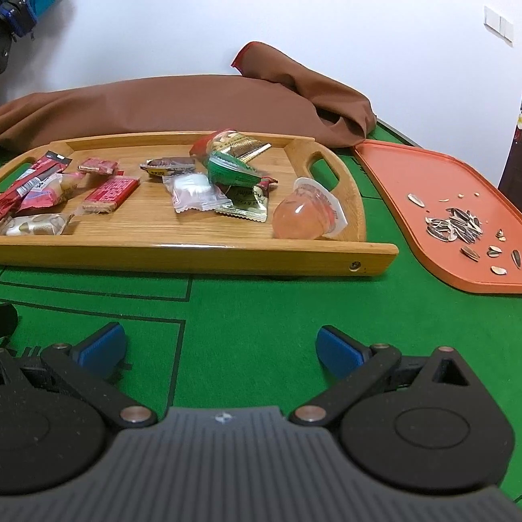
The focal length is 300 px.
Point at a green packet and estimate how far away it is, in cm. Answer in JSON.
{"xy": [249, 203], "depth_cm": 23.9}
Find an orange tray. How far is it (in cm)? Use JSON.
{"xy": [398, 171], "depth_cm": 36.2}
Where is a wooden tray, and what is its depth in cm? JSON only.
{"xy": [99, 247], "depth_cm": 17.8}
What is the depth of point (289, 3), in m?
0.632
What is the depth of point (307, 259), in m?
0.182
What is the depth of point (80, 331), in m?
0.157
